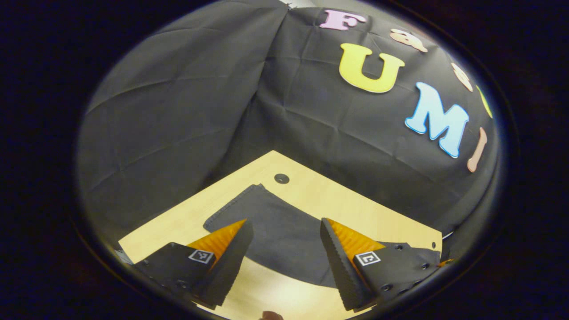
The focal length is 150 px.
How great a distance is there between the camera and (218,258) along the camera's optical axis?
0.210 feet

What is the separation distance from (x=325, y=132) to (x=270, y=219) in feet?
1.447

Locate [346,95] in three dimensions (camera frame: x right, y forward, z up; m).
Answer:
(0.242, 0.461, 0.302)

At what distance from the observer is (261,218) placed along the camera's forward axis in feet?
1.129

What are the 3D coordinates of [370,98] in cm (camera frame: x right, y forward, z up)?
(32.8, 42.1, 28.3)

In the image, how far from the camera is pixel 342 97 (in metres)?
0.473

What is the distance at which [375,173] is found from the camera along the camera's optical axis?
0.525m

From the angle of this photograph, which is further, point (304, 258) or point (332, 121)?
point (332, 121)

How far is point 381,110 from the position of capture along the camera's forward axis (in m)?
0.418

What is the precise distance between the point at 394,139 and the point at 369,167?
0.577 feet

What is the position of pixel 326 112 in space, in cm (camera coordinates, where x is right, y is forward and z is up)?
(17.2, 53.2, 23.8)

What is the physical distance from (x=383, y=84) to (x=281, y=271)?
29.14 inches

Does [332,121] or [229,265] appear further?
[332,121]

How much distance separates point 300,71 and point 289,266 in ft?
2.512

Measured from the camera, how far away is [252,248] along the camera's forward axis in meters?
0.267

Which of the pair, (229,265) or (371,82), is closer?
(229,265)

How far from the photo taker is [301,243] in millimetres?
301

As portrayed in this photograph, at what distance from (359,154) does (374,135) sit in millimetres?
110

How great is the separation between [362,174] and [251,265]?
566mm

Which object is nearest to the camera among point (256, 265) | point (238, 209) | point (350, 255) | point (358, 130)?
point (350, 255)

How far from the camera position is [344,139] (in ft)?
1.772

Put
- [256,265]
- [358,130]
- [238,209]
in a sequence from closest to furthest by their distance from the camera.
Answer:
[256,265]
[238,209]
[358,130]

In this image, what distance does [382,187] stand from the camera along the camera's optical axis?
1.745 feet
